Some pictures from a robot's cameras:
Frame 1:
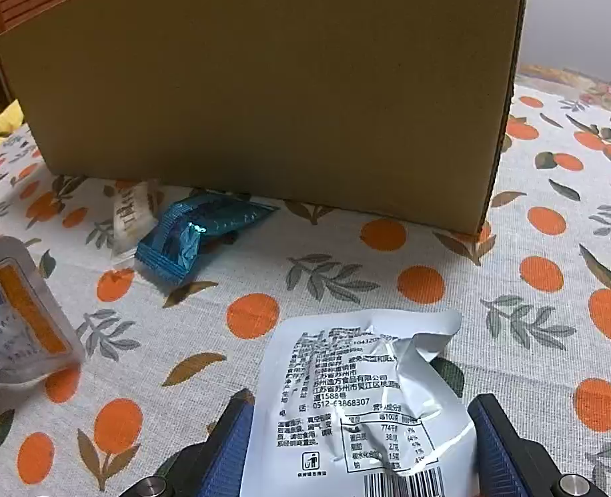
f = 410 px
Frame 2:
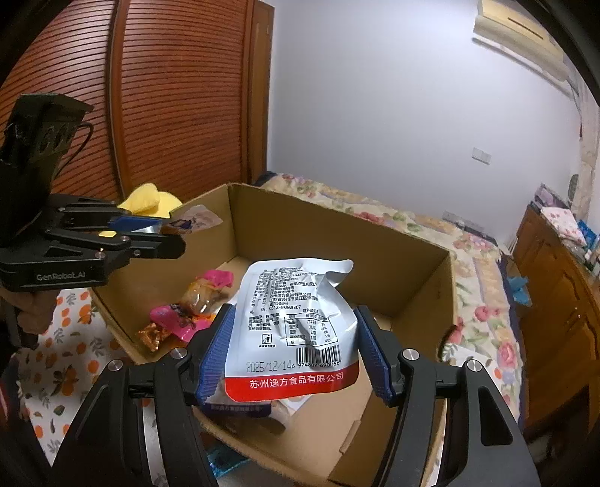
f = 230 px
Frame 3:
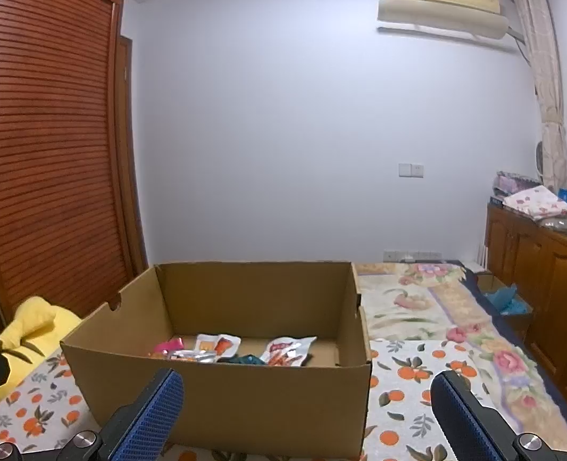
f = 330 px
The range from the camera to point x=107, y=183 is 47.9 inches.
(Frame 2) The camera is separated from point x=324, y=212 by 10.4 inches.
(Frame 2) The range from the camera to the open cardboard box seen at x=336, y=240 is 10.7 inches.
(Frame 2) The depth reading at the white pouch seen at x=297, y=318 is 4.1 inches.
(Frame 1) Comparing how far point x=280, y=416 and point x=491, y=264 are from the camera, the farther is point x=491, y=264.
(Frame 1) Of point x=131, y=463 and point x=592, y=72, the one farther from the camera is point x=592, y=72.
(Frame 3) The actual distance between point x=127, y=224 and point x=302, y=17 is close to 66.1 inches.
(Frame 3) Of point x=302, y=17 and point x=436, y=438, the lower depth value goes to point x=436, y=438.
